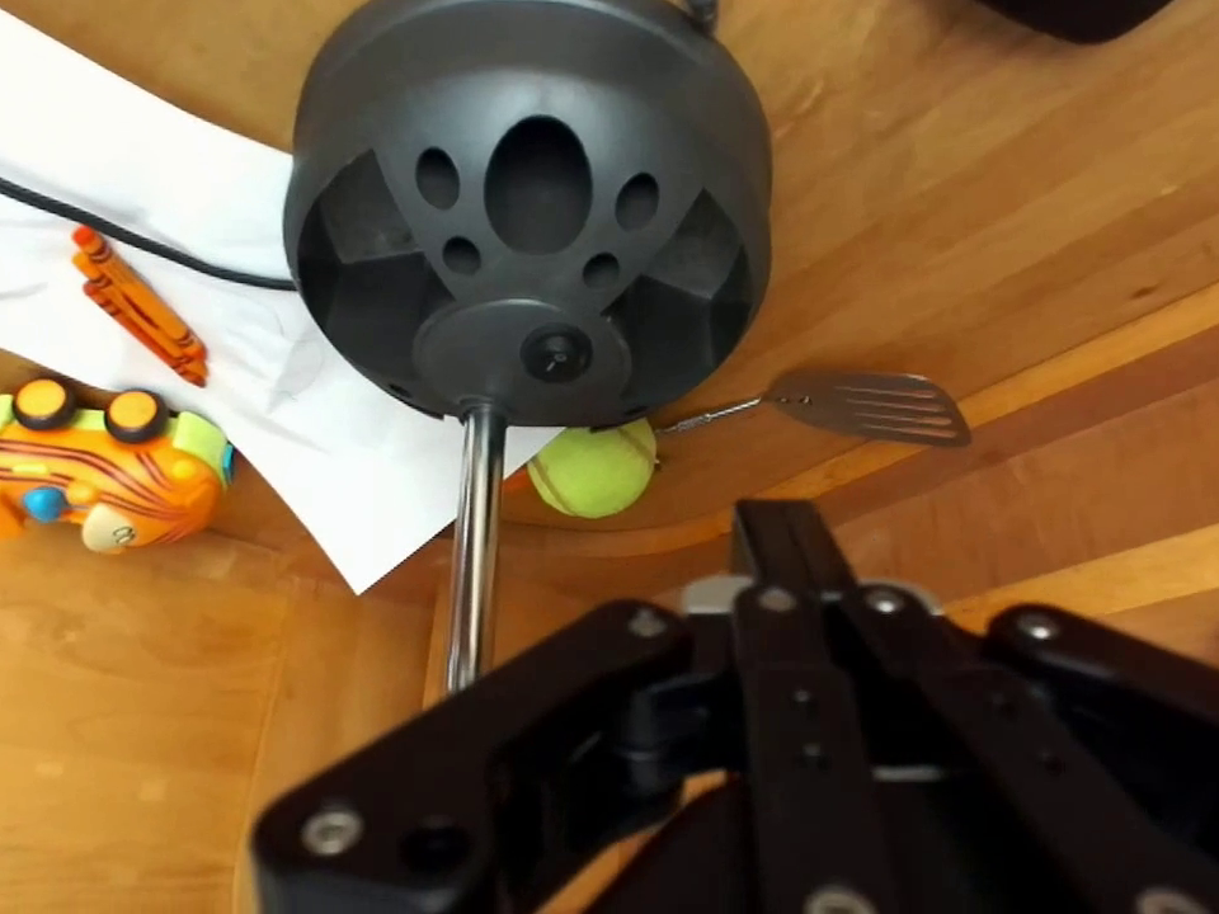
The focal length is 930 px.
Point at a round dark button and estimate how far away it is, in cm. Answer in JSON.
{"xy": [554, 353], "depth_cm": 28.4}
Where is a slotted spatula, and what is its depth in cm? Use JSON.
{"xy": [881, 408], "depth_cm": 44.1}
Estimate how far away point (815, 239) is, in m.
0.370
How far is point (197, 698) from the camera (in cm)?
59.2
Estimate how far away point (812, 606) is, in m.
0.127
